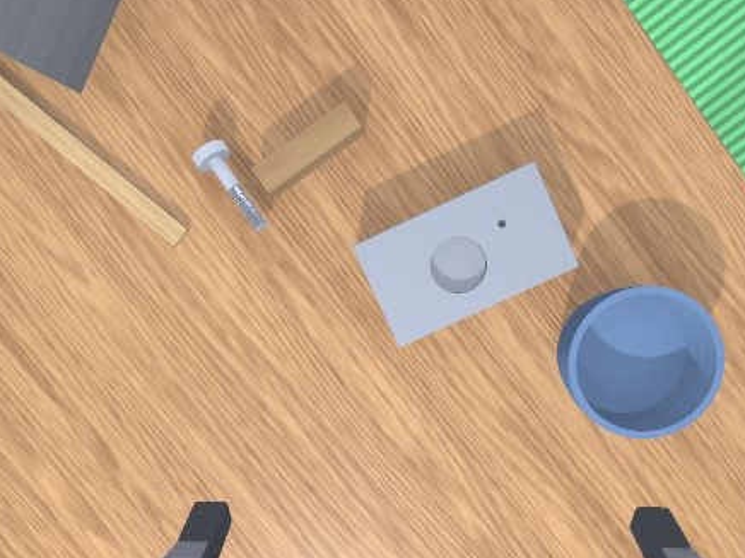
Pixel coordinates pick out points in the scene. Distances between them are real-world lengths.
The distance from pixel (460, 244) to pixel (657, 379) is 13.4 centimetres.
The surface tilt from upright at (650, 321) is 90°.
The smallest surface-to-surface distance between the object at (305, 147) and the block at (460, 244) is 4.8 centimetres.
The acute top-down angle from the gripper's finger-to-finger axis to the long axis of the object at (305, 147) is 35°.
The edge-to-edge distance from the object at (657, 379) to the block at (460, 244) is 2.0 centimetres.
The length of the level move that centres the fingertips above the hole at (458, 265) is 7.2 centimetres.
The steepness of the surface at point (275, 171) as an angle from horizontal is 0°.
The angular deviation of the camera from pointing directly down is 4°.
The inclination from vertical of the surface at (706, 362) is 4°.
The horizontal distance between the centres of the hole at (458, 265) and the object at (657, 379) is 10.7 centimetres.
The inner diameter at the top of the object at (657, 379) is 7.1 centimetres.
